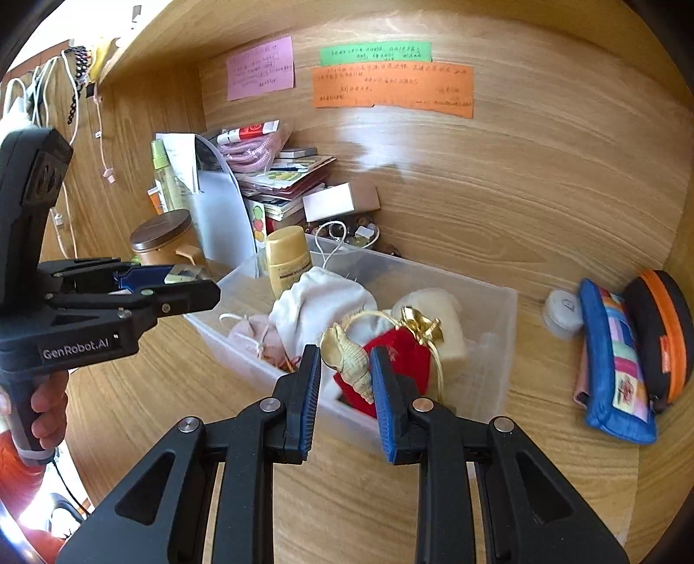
camera-nearest of the spot at pixel x=476, y=107 and the spot at pixel x=267, y=365 = spot at pixel x=267, y=365
range to the spot at pixel x=394, y=514 (cm) = 14.0
can see the cream spiral seashell = Yes
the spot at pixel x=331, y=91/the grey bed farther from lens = Not found
